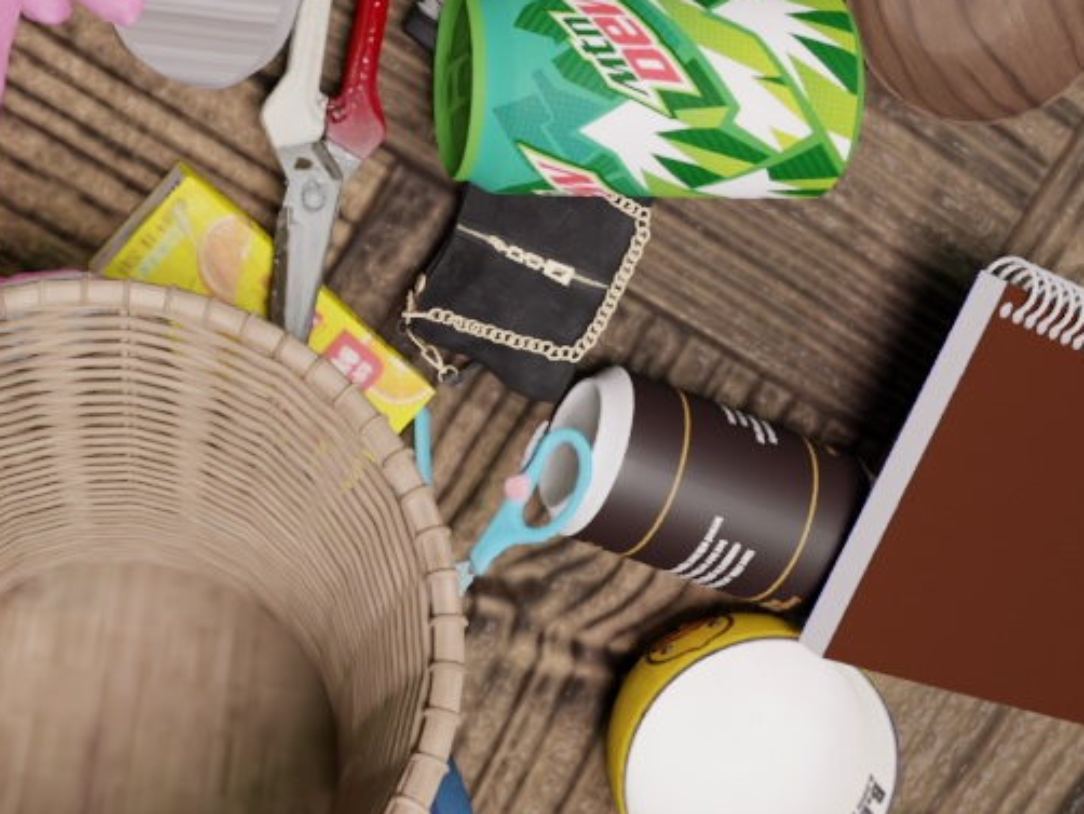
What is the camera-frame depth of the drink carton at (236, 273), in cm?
78.3
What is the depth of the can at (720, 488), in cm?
80.4
